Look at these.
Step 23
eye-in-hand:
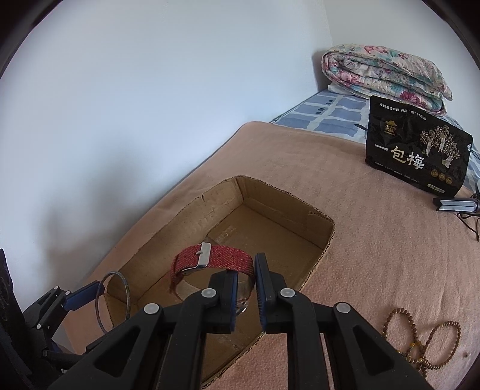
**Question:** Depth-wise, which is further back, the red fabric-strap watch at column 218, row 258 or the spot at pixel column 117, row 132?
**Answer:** spot at pixel column 117, row 132

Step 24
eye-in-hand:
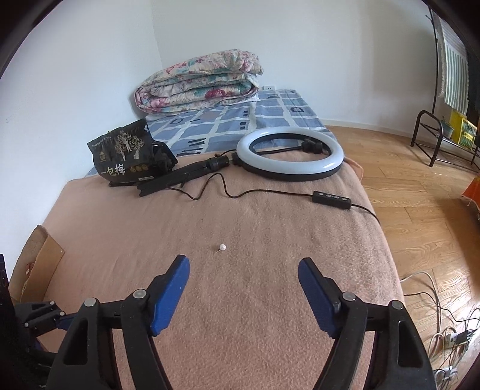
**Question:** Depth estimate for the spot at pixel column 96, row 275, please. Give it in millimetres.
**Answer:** 236

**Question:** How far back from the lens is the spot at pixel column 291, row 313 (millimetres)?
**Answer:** 175

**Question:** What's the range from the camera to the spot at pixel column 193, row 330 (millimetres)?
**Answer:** 174

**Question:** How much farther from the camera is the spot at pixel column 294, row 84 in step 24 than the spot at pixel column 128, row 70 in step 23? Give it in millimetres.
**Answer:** 904

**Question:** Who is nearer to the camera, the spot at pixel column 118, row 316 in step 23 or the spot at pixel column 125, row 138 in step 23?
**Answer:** spot at pixel column 118, row 316 in step 23

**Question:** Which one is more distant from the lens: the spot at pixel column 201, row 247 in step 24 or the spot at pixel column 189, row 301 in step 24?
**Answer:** spot at pixel column 201, row 247 in step 24

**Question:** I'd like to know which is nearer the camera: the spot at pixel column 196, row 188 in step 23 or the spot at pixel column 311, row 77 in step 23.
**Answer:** spot at pixel column 196, row 188 in step 23

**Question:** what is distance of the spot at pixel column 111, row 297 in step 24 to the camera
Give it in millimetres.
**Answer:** 206

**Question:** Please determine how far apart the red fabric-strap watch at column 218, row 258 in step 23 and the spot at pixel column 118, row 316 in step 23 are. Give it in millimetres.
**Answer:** 184

